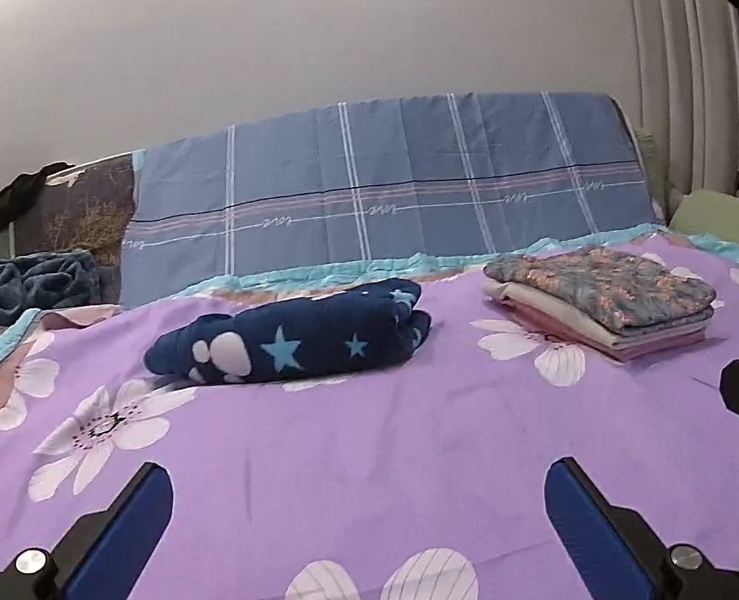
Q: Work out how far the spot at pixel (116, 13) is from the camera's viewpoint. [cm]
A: ~107.9 cm
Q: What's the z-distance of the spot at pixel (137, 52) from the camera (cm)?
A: ~112.5 cm
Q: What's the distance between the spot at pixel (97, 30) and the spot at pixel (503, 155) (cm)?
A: ~134.2 cm
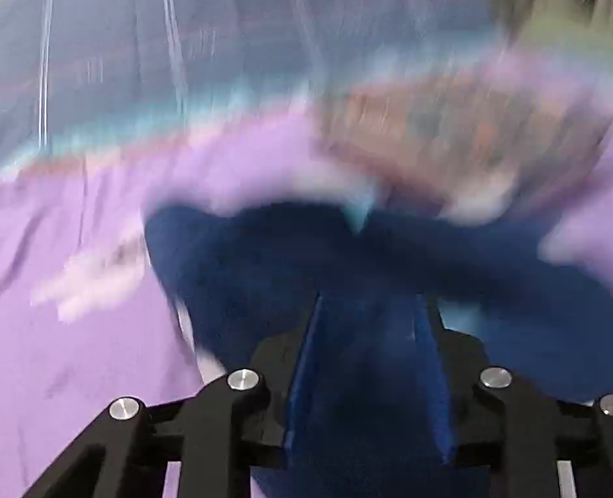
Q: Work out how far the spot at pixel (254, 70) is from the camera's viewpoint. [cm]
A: ~77.4 cm
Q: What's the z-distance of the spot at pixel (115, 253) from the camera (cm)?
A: ~40.6 cm
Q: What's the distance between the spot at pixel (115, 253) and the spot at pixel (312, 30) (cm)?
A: ~67.6 cm
